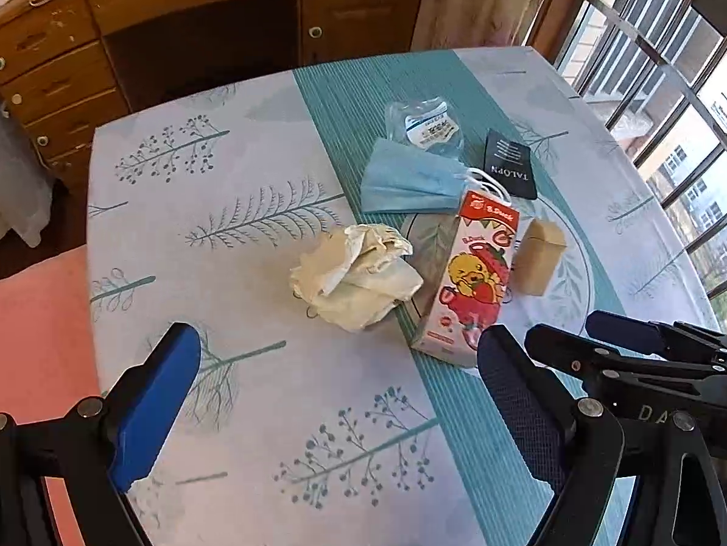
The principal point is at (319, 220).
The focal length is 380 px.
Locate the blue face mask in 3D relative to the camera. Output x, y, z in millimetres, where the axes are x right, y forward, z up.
[59, 320, 45]

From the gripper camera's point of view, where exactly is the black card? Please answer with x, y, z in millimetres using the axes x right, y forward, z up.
[182, 369, 76]

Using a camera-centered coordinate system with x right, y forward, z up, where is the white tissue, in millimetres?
[18, 250, -28]

